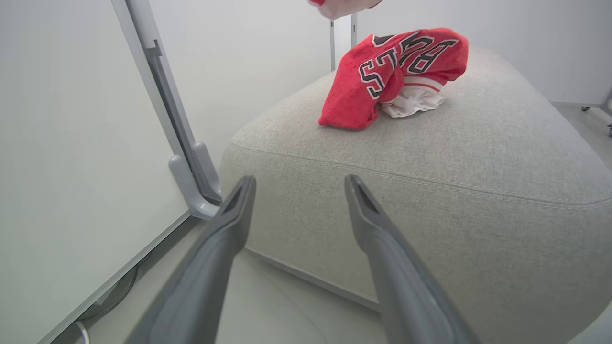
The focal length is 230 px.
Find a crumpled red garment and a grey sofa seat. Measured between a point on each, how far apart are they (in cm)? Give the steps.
Crumpled red garment: pixel (382, 76), depth ≈ 29.5 cm
Grey sofa seat: pixel (454, 158), depth ≈ 26.3 cm
Offset in the image plane ≈ 12.7 cm
Depth offset = 29.5 - 26.3 = 3.2 cm
Distance = √(offset in the image plane² + depth offset²) = √(12.7² + 3.2²) = 13.1 cm
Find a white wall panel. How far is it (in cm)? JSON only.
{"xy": [71, 144], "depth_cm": 40.2}
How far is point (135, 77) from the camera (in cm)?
48.2
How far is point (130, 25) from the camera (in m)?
0.459
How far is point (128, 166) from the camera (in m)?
0.498
